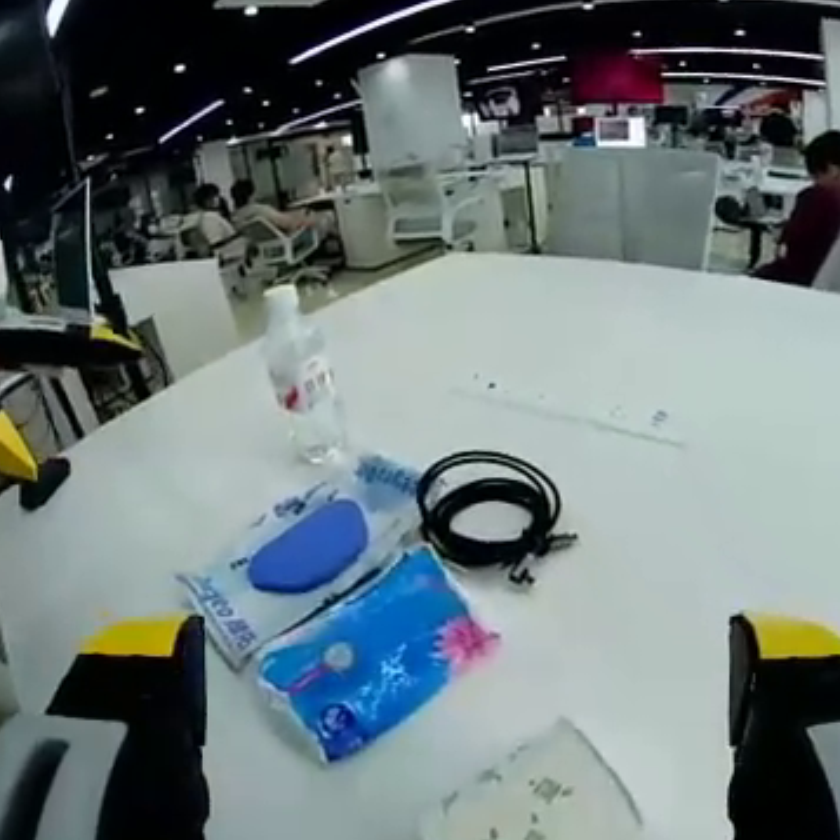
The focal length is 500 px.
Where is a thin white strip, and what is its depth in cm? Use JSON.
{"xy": [417, 8], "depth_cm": 348.7}
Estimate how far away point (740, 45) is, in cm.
414.0
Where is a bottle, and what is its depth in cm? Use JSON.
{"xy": [302, 377], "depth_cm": 44.8}
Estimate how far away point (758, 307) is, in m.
0.734
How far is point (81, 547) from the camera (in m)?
0.405
